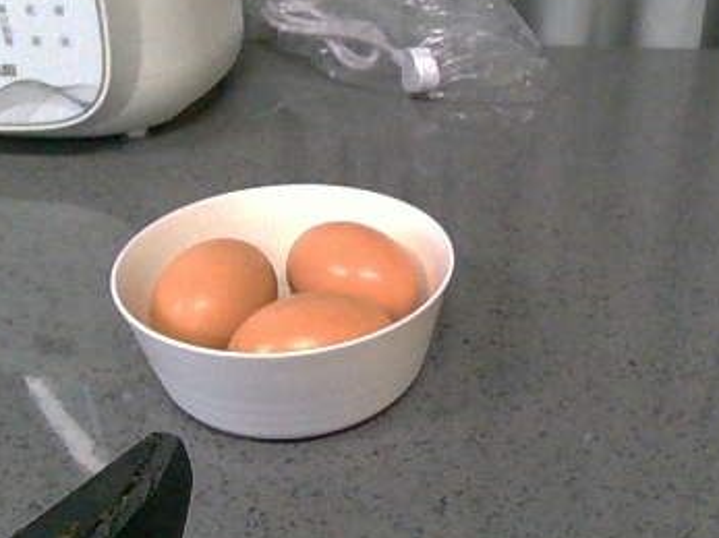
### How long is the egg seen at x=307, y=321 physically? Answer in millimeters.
approx. 48 millimetres

